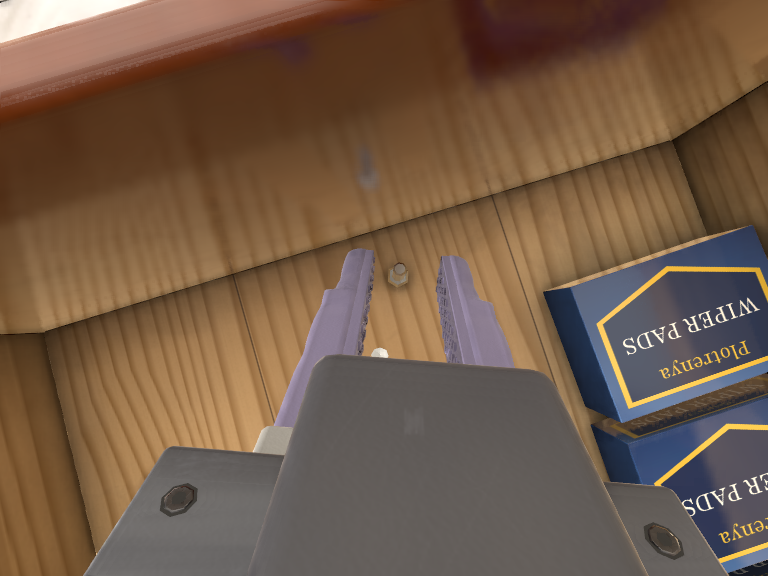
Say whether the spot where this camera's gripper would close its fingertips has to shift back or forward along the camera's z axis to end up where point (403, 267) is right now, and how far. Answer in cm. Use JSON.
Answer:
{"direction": "forward", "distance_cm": 10.8}

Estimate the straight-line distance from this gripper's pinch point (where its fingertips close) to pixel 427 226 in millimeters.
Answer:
171

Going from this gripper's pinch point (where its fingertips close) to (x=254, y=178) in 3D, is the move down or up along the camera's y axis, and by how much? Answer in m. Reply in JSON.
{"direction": "up", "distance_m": 0.040}

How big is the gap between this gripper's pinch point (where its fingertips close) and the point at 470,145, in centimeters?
8.7

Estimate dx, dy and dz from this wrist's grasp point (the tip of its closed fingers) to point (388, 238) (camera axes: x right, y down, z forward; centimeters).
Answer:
(-0.6, -3.4, 16.3)

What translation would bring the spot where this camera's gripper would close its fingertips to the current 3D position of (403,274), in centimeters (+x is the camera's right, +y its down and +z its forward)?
(0.4, -0.2, 10.9)

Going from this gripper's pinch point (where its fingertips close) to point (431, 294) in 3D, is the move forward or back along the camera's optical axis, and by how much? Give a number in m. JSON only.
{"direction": "forward", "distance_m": 0.159}

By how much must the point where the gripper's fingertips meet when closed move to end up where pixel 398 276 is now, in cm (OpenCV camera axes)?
(0.1, -0.1, 11.6)

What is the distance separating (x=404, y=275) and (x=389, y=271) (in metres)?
0.032

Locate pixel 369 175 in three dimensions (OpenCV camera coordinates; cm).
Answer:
(-0.8, -5.9, 20.6)

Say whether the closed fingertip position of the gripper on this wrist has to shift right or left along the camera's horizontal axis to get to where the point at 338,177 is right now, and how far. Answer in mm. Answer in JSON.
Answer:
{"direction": "left", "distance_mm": 32}

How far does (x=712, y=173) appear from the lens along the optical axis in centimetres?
31.0

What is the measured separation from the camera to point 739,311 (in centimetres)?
27.4

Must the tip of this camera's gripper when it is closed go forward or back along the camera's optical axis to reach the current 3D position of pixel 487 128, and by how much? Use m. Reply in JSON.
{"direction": "forward", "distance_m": 0.024}

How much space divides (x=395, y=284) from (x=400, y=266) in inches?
1.83

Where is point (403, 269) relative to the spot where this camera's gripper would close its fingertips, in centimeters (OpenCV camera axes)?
(0.4, -0.5, 10.8)

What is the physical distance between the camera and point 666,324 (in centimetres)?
27.4

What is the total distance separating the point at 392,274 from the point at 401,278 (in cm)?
2.1

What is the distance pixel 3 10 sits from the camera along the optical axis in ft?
2.647

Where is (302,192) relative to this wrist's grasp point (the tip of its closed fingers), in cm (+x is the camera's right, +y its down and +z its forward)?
(-5.1, -4.1, 3.2)
